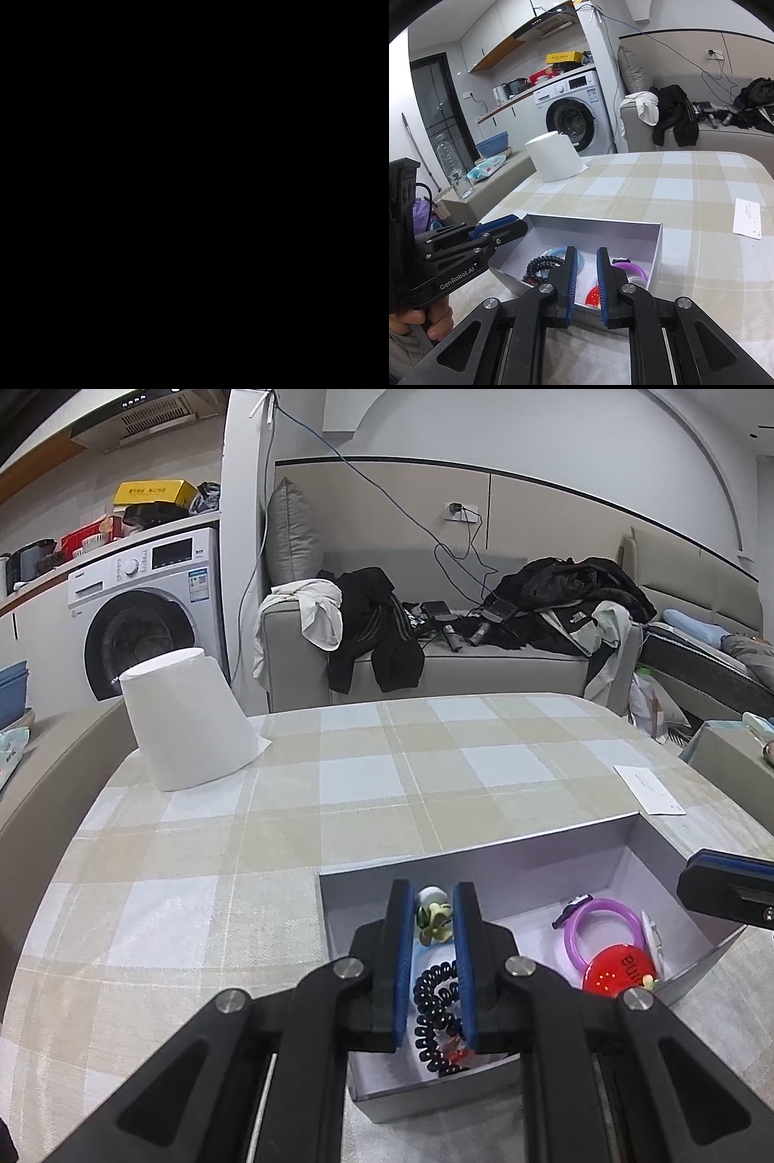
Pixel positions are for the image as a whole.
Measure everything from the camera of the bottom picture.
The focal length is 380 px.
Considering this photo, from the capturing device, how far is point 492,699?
52.2cm

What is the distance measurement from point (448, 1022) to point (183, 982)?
0.145 meters

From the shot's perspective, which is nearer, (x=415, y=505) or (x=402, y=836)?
(x=402, y=836)

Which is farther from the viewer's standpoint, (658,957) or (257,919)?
(257,919)

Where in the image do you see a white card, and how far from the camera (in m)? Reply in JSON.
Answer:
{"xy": [650, 789], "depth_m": 0.317}

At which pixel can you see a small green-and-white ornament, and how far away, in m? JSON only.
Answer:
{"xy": [433, 917], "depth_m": 0.108}

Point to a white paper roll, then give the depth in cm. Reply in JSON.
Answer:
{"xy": [187, 720], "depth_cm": 31.6}

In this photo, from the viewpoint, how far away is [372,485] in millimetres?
1360

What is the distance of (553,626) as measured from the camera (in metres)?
1.223

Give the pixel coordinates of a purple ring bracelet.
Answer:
[603, 931]

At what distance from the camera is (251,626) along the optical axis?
115.8 centimetres

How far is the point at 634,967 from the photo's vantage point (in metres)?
0.140

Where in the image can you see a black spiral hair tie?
(437, 1018)

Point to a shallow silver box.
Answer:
(491, 841)

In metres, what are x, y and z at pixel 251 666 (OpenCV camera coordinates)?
(-0.467, -0.376, 1.222)

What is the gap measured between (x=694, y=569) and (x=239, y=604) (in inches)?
102.49

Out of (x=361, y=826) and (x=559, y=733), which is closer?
(x=361, y=826)

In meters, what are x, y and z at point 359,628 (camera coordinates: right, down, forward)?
(-0.090, -0.457, 1.124)

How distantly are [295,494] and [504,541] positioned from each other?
1.052m

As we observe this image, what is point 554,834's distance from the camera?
17.5 cm

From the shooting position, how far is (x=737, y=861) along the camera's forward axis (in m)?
0.095

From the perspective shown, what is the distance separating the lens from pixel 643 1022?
50mm

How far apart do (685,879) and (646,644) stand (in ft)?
7.257
